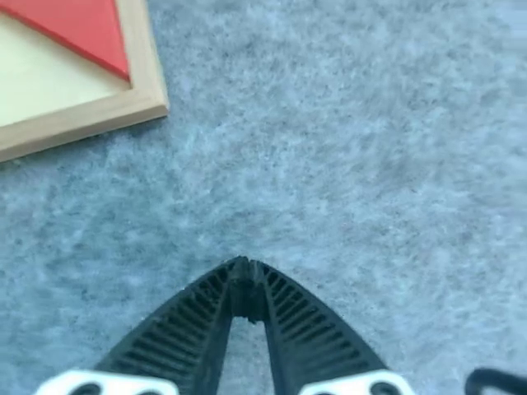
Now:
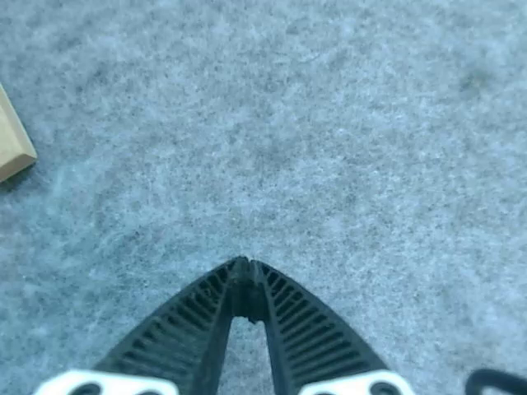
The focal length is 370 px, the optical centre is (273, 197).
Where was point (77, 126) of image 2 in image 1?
[214, 92]
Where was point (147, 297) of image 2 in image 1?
hidden
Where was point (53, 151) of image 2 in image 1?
[184, 110]
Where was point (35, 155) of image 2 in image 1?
[168, 108]
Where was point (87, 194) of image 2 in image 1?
[208, 161]
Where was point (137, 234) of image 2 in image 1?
[248, 212]
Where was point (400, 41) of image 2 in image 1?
out of view
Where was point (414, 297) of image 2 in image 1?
[507, 351]
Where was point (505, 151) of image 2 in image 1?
out of view
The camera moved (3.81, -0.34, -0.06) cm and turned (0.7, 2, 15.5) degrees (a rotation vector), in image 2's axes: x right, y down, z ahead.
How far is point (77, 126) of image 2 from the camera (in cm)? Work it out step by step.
In image 1: (214, 92)
Lens distortion: small
With the camera's turn undone = (214, 92) rotated by (-0.7, -2, -15.5) degrees = (176, 117)
Shift in x = 176 − 77 = 99 px
Pixels from centre = 176 − 273 = -97 px
Depth = (focal length × move right − pixels from centre × move ahead) ÷ shift = (370 × 3.81 − (-97) × (-0.06)) ÷ 99 = (1409.7 − 5.82) ÷ 99 = 1403.88 ÷ 99 = 14.2 cm
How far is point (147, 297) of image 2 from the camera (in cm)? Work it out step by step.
In image 1: hidden, so can't triangulate
Estimated depth ≈ 13.4 cm
